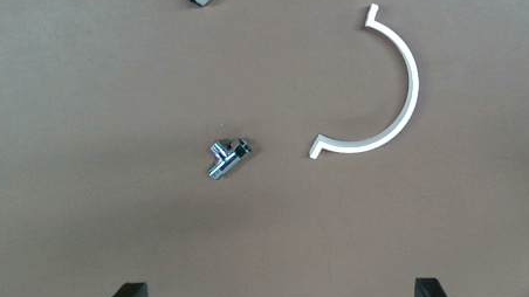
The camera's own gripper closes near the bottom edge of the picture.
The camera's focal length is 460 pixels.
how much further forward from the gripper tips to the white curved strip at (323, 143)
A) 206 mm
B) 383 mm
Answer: B)
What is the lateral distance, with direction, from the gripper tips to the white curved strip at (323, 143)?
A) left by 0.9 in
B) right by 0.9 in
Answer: B)
